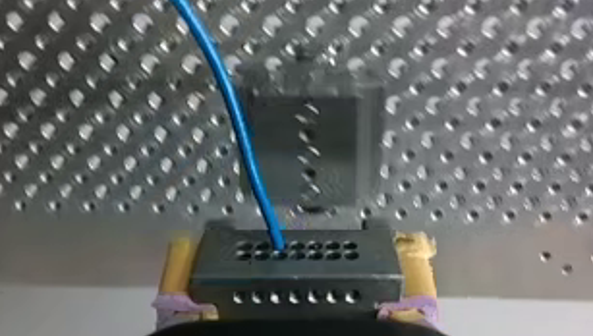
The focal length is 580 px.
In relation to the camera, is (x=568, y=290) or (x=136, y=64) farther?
(x=568, y=290)

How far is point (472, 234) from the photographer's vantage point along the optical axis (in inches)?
13.53

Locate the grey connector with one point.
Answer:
[296, 255]

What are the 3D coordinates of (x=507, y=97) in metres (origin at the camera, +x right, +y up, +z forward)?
(0.106, 0.035, 0.293)

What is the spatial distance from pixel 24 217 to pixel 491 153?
0.892 feet

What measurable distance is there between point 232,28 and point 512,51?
0.135 m

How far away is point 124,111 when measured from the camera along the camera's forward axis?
30.6 centimetres

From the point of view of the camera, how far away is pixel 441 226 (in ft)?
1.121

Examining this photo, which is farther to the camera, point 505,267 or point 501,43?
point 505,267

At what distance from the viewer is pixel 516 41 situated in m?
0.277

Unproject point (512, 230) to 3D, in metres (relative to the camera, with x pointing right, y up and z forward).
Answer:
(0.126, -0.037, 0.342)

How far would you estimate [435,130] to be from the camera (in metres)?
0.306

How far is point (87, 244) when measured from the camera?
0.358m

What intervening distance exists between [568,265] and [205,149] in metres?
0.228

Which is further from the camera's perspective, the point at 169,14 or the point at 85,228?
the point at 85,228

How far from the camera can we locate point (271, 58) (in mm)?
287

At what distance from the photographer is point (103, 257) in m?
0.364

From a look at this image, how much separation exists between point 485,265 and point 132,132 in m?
0.224
